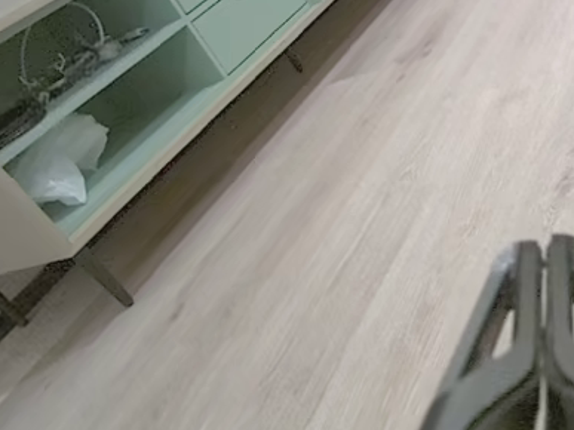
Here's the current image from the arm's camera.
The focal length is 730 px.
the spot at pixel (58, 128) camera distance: 1.52 meters
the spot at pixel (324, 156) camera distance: 1.58 meters
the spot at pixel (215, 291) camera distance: 1.36 meters
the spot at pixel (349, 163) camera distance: 1.49 meters
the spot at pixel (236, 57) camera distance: 1.74 meters
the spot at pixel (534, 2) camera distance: 1.65 meters
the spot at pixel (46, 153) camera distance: 1.48 meters
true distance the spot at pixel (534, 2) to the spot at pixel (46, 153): 1.05 meters
